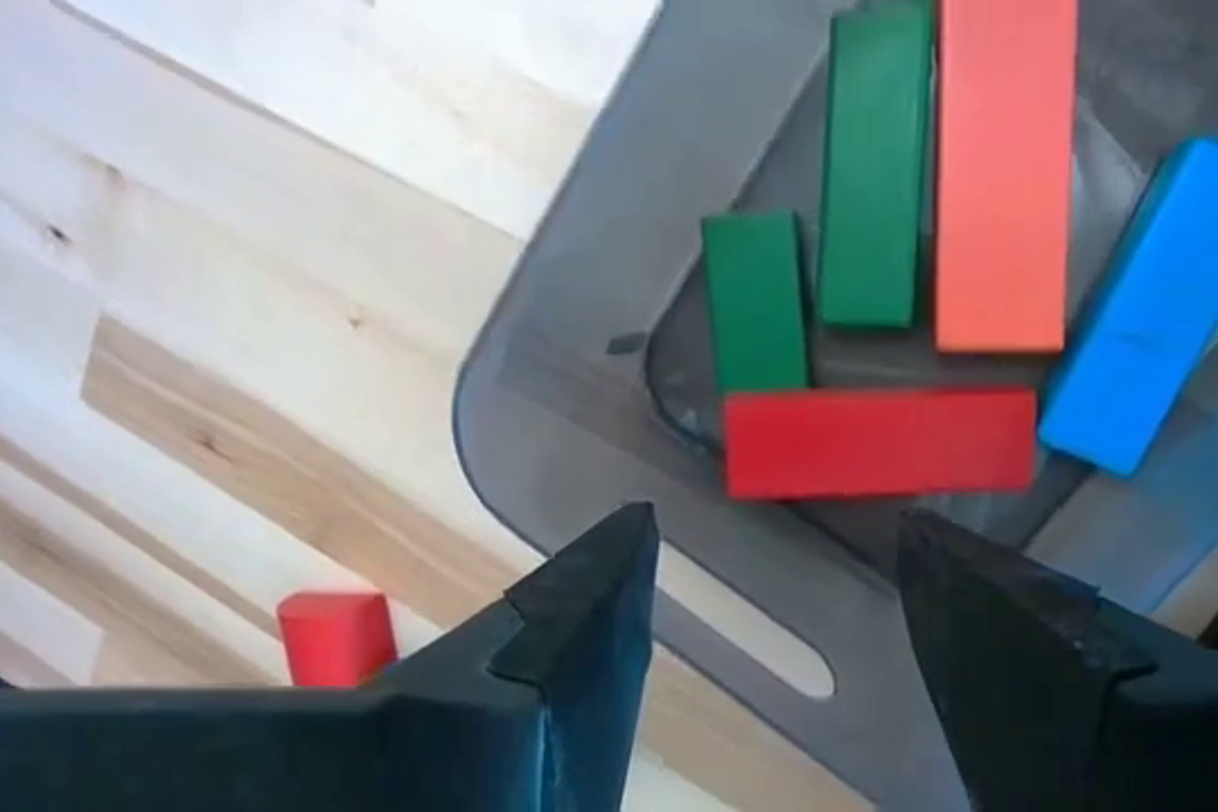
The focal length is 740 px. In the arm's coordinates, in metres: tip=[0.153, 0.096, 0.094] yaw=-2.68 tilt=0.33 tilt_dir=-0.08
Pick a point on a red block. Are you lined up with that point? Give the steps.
Red block: pixel (822, 443)
Spot straight below the gripper: (836, 434)
Gap right in the picture ≈ -0.003 m
Gap up in the picture ≈ -0.002 m
Picture right, in the arm's axes = (cos(yaw), sin(yaw)) = (cos(-2.68), sin(-2.68)) = (-0.895, -0.445)
Picture up, in the arm's axes = (-sin(yaw), cos(yaw)) = (0.445, -0.895)
Move = gap right × picture right + gap up × picture up = -0.003 × (-0.895, -0.445) + (-0.002) × (0.445, -0.895) = (0.002, 0.003) m
Goal = tip + move = (0.153, 0.096) + (0.002, 0.003) = (0.155, 0.099) m
Distance to move = √(0.002² + 0.003²) = 0.004 m
Lined up (within 0.02 m)? 0.004 < 0.02, so yes
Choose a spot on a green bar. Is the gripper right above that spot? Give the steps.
Green bar: pixel (883, 37)
Spot straight below the gripper: (836, 434)
Gap right in the picture ≈ 0.007 m
Gap up in the picture ≈ 0.093 m
Picture right, in the arm's axes = (cos(yaw), sin(yaw)) = (cos(-2.68), sin(-2.68)) = (-0.895, -0.445)
Picture up, in the arm's axes = (-sin(yaw), cos(yaw)) = (0.445, -0.895)
Move = gap right × picture right + gap up × picture up = 0.007 × (-0.895, -0.445) + 0.093 × (0.445, -0.895) = (0.035, -0.086) m
Goal = tip + move = (0.153, 0.096) + (0.035, -0.086) = (0.188, 0.010) m
Distance to move = √(0.035² + (-0.086)²) = 0.093 m
Lined up (within 0.02 m)? 0.093 ≥ 0.02, so no
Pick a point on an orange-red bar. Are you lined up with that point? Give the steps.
Orange-red bar: pixel (1007, 37)
Spot straight below the gripper: (836, 434)
Gap right in the picture ≈ 0.034 m
Gap up in the picture ≈ 0.090 m
Picture right, in the arm's axes = (cos(yaw), sin(yaw)) = (cos(-2.68), sin(-2.68)) = (-0.895, -0.445)
Picture up, in the arm's axes = (-sin(yaw), cos(yaw)) = (0.445, -0.895)
Move = gap right × picture right + gap up × picture up = 0.034 × (-0.895, -0.445) + 0.090 × (0.445, -0.895) = (0.010, -0.096) m
Goal = tip + move = (0.153, 0.096) + (0.010, -0.096) = (0.163, 0.000) m
Distance to move = √(0.010² + (-0.096)²) = 0.097 m
Lined up (within 0.02 m)? 0.097 ≥ 0.02, so no
